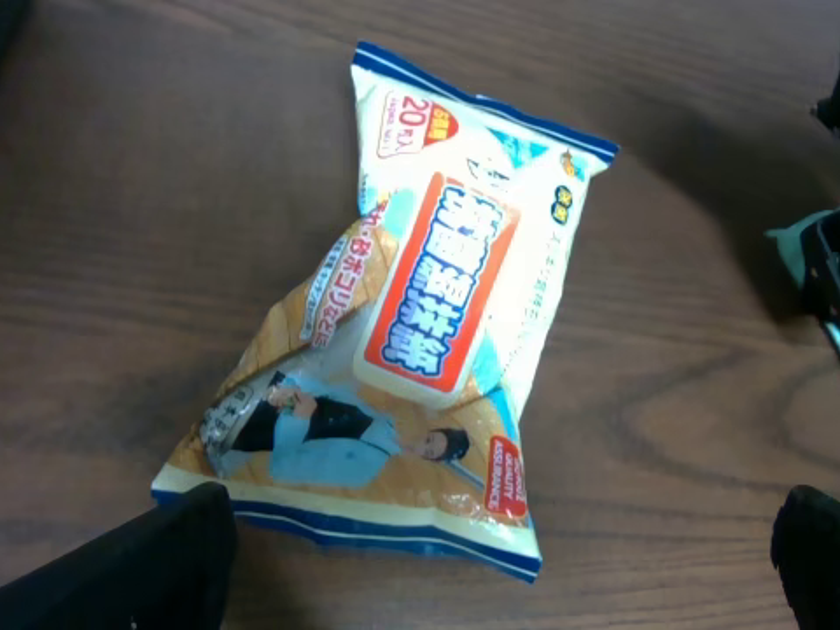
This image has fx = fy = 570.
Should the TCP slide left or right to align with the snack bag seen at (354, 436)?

Left.

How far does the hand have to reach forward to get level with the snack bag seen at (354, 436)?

93 mm.

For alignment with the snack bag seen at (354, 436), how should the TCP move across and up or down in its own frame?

52 mm left, then 57 mm down.

